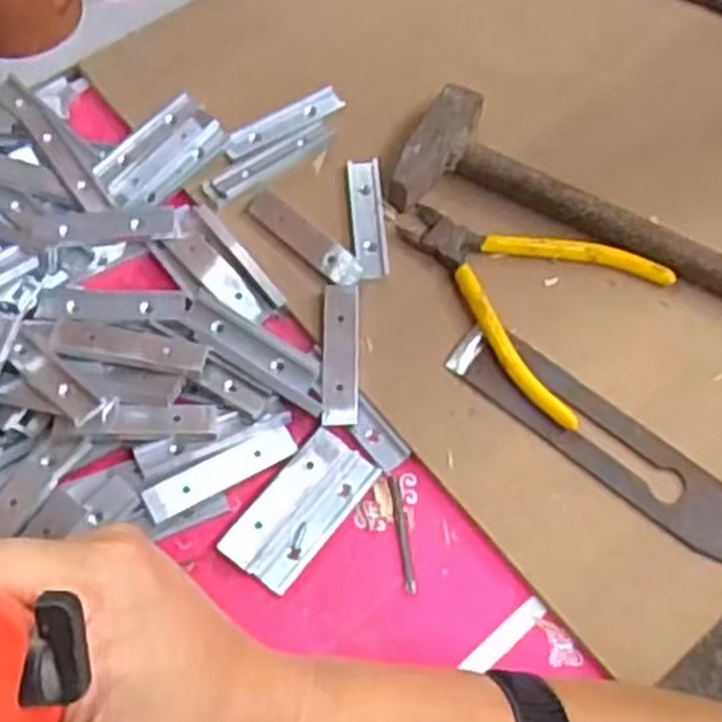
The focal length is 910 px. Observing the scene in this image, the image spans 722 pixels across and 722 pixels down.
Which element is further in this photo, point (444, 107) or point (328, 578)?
point (444, 107)

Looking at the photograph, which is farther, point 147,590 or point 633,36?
point 633,36

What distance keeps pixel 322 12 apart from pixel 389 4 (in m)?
0.044

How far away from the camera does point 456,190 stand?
1.758ft

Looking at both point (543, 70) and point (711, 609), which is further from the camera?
point (543, 70)

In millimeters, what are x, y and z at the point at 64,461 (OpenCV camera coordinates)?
(-146, 49, 452)

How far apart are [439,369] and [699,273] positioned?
15.2 centimetres

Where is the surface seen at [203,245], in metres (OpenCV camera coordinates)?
(-0.088, -0.065, 0.508)

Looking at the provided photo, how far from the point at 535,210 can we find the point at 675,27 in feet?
0.562

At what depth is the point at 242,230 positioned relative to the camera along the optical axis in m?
0.512

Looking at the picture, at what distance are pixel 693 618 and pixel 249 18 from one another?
0.439m

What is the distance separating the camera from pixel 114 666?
0.887 feet

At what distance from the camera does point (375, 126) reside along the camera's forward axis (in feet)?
1.796

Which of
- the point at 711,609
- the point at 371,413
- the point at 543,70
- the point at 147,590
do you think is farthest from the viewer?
the point at 543,70

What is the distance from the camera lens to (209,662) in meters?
0.290

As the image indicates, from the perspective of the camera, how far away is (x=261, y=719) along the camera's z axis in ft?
0.970

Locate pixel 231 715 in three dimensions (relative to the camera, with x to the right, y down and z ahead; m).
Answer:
(-0.040, 0.110, 0.288)

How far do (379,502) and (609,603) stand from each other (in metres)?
0.119

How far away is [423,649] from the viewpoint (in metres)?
0.439

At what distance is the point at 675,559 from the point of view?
441 millimetres

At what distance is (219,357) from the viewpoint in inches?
18.82

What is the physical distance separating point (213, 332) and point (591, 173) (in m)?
0.244

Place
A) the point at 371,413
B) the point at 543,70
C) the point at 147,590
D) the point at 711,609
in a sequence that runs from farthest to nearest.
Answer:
the point at 543,70
the point at 371,413
the point at 711,609
the point at 147,590
